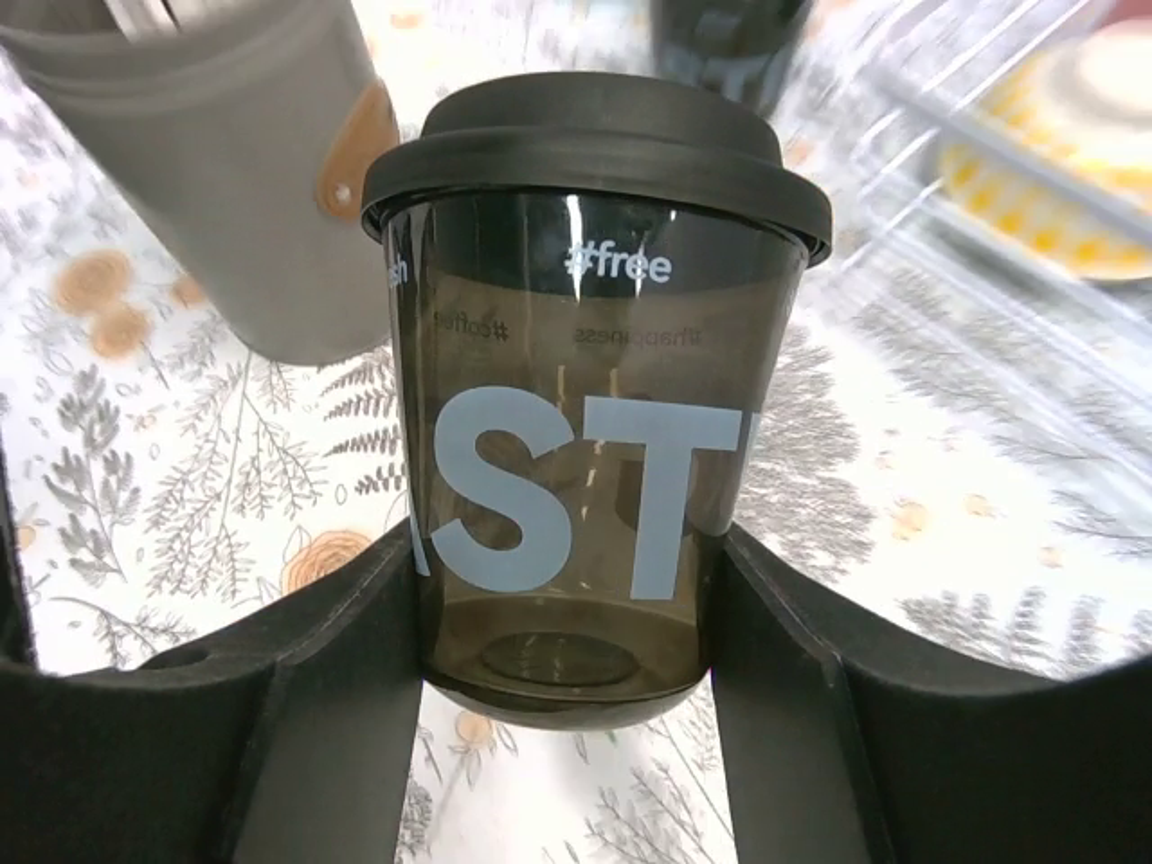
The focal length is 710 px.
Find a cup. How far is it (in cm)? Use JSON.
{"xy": [602, 238], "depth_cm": 10.0}
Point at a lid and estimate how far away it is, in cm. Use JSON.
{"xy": [605, 134], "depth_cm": 9.5}
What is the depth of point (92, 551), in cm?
28.8
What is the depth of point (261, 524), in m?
0.289
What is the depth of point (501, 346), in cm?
10.6
